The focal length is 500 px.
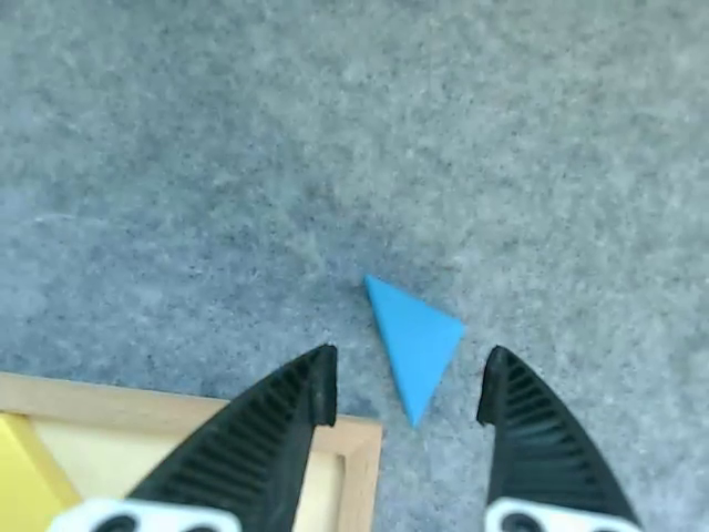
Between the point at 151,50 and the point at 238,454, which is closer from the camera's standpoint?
the point at 238,454

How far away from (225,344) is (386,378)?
5.1 centimetres

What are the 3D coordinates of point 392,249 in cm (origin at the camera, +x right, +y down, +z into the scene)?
(0.8, -0.5, 15.9)

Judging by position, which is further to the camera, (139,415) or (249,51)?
(249,51)

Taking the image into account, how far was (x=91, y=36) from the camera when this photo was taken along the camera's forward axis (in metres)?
0.17

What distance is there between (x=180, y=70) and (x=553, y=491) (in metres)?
0.16

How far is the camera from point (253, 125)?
0.16 meters

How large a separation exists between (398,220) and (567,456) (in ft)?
0.30

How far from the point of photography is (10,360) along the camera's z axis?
15.5cm

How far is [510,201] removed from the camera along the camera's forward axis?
16.1cm

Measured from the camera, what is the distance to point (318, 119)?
0.16 metres

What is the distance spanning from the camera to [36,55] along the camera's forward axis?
165 millimetres

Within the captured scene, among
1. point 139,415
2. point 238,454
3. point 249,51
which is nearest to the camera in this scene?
point 238,454

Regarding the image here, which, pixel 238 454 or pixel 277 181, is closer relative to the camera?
pixel 238 454

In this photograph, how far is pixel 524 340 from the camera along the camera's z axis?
6.12 inches

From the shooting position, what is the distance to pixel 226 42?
16.7 cm

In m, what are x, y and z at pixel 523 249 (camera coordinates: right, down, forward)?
(0.050, -0.005, 0.159)

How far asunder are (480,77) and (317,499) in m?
0.14

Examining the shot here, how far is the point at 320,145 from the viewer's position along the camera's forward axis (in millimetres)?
163

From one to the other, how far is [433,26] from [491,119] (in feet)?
0.12

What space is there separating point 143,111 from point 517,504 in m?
0.16

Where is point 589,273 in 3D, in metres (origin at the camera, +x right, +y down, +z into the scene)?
(0.070, 0.002, 0.158)

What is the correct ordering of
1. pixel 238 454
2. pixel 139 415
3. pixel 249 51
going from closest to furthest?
pixel 238 454 < pixel 139 415 < pixel 249 51
